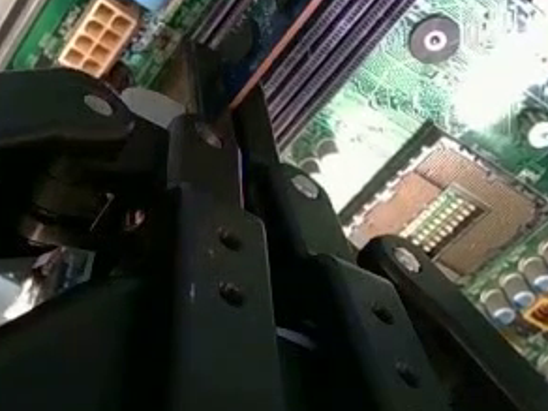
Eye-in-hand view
In the real scene, the spot at pixel (513, 325) and the spot at pixel (19, 64) are separated by 16.0 cm, point to point.
As the crow flies, the spot at pixel (244, 100) to the spot at pixel (299, 321) is 5.9 cm.
The photo places the spot at pixel (19, 64) at a depth of 17.1 cm.
